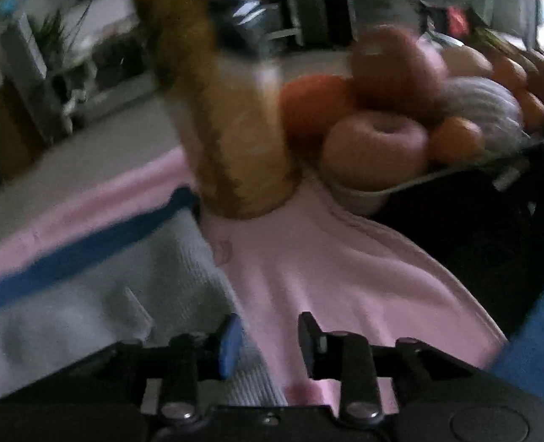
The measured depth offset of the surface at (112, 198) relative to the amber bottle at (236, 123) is 11 centimeters.
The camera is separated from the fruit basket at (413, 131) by 19 centimeters.
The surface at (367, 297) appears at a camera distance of 17 centimeters.
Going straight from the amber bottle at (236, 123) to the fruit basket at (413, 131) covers 12 centimeters.
